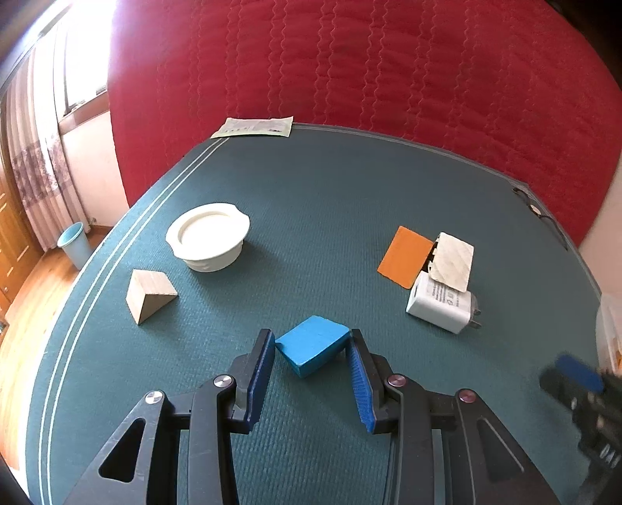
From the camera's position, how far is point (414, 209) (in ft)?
0.80

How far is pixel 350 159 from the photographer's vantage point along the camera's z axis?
31.3cm

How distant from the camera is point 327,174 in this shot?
276 mm

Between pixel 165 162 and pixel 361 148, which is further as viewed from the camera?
pixel 165 162

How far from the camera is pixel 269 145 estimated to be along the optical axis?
33.2 centimetres

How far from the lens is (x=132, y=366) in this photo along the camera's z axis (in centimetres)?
11.2

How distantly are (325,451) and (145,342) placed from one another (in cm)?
12.7

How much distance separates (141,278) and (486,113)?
25.94 inches

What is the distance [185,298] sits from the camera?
15.0cm

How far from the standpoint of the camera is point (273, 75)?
0.37 metres

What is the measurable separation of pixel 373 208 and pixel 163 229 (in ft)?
0.69

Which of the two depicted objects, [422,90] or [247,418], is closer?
[247,418]

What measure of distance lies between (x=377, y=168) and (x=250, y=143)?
0.20 m

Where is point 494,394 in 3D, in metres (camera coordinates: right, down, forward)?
(0.126, 0.084, 0.113)

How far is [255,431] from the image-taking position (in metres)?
0.10

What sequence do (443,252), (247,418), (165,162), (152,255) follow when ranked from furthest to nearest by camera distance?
(165,162), (152,255), (443,252), (247,418)

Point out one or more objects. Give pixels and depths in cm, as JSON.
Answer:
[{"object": "blue block", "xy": [313, 345], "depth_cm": 11.1}]

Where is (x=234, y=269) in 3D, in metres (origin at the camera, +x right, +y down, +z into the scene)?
(-0.057, -0.002, 0.170)
